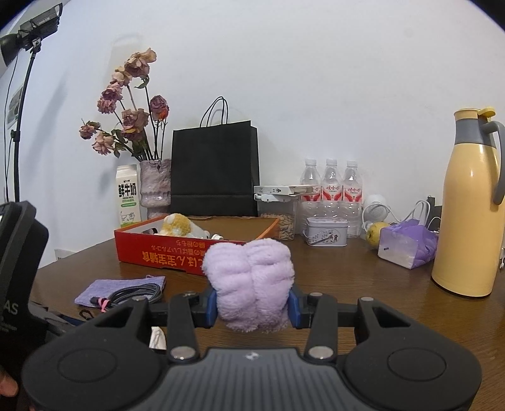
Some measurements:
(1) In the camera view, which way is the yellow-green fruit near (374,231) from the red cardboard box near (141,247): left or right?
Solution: right
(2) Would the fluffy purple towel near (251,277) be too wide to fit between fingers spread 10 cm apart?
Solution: no
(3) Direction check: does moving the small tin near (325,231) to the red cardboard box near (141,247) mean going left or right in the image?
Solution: left
